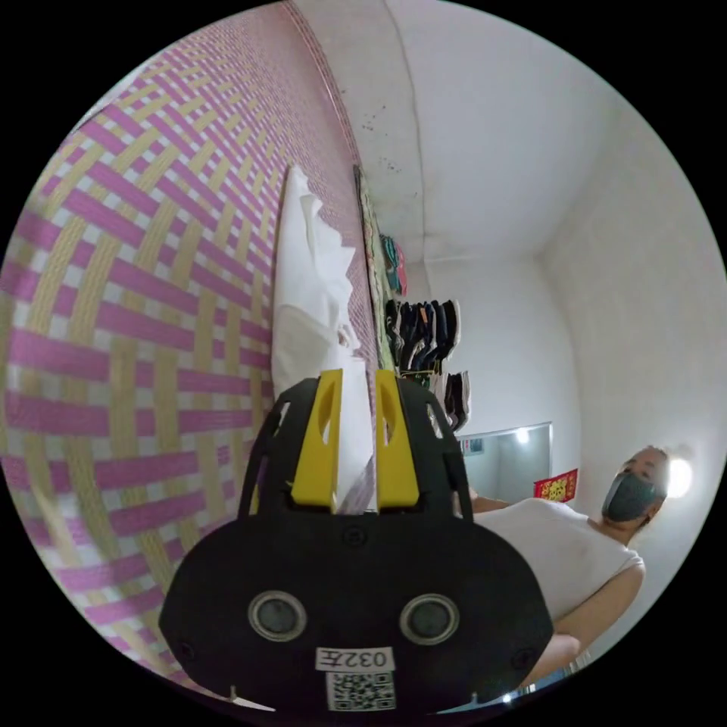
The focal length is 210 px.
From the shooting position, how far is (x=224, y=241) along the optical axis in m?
0.16

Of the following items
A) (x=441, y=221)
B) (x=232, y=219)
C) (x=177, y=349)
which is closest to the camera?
(x=177, y=349)

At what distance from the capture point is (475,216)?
1886mm

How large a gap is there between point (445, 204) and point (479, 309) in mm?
1394

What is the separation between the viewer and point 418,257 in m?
2.68

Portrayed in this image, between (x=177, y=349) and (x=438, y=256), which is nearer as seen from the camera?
(x=177, y=349)

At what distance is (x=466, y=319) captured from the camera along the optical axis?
2560 millimetres

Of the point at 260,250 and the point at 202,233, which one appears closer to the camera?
the point at 202,233

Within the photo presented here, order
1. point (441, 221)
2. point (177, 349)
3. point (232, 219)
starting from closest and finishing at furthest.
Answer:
point (177, 349), point (232, 219), point (441, 221)

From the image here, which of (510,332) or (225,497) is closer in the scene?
(225,497)

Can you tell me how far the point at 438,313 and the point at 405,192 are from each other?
1384 millimetres

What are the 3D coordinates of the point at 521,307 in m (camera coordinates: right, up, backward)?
(2.176, 0.865, -2.436)

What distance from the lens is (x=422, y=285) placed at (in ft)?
8.97

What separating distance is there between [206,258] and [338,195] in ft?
2.63

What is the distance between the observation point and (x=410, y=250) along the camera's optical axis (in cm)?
254.1

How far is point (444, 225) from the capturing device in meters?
2.08

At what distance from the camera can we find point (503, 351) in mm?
2418

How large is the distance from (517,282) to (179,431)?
356.8 cm

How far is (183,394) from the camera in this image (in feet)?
0.37

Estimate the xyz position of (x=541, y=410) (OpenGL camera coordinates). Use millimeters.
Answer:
(2327, -550, -2227)

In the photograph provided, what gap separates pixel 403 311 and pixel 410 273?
1845 mm

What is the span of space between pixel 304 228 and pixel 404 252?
8.886 feet

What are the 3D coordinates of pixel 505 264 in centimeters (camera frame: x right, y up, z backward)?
(208.0, 154.9, -254.2)
